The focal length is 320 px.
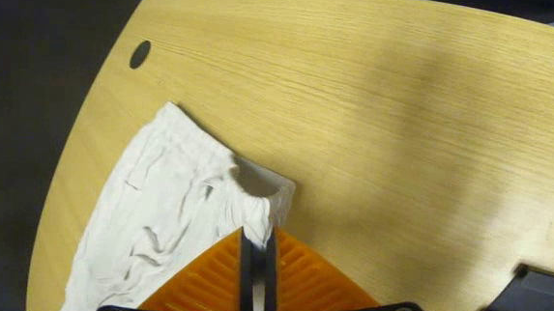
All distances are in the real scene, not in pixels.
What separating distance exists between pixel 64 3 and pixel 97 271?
47.9 cm

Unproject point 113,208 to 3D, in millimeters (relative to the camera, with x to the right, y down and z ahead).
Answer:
(-209, 87, 361)

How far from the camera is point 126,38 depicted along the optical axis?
1.581ft

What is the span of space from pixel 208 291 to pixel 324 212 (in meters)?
0.147

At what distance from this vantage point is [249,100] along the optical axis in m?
0.294

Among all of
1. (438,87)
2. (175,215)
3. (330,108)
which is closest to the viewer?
(438,87)

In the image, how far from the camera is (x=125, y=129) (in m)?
0.396

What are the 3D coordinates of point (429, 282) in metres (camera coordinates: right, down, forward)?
(0.105, 0.104, 0.180)

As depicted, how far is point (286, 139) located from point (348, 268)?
131 millimetres

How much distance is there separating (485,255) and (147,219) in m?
0.321

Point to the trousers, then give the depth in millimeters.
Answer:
(159, 209), 314 millimeters

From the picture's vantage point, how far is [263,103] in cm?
28.6

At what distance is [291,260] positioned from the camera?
0.399 feet

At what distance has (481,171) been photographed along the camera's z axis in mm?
179

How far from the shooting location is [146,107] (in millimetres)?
382

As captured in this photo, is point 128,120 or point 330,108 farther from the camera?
point 128,120

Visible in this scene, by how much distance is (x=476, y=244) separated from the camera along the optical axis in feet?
0.556

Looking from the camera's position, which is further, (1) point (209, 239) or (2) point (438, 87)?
(1) point (209, 239)
